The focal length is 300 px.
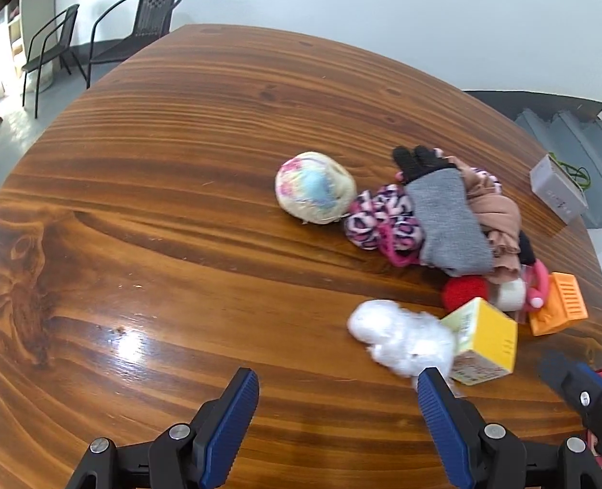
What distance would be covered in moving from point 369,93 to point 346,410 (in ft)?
1.45

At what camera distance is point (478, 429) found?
2.48 inches

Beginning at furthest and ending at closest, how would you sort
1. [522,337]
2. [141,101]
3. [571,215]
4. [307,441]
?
[571,215] → [141,101] → [522,337] → [307,441]

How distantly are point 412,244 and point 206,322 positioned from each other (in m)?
0.17

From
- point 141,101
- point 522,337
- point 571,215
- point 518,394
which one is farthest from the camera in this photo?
point 571,215

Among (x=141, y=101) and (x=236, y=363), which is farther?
(x=141, y=101)

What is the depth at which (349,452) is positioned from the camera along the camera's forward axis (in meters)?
0.16

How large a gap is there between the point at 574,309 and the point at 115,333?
1.357 feet

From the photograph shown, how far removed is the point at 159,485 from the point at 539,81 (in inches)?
85.18

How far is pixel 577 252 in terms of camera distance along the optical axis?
1.145 ft

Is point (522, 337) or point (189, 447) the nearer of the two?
point (189, 447)

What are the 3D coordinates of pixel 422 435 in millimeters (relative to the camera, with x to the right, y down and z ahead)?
(87, 136, 168)

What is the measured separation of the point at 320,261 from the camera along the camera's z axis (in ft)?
0.77

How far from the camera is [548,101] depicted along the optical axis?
48.76 inches

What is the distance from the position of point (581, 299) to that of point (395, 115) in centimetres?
35.2

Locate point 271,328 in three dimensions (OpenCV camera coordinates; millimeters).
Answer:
(-21, 57, 199)

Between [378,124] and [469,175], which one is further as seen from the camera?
[378,124]

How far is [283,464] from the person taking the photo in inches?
5.83

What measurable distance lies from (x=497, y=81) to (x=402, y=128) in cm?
165.6

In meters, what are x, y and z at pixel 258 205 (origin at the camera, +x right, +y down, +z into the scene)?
(-0.037, -0.034, 0.256)

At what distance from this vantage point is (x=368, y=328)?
0.595 ft

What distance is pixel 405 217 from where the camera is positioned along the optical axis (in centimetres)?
23.0

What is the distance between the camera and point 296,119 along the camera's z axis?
0.34 metres
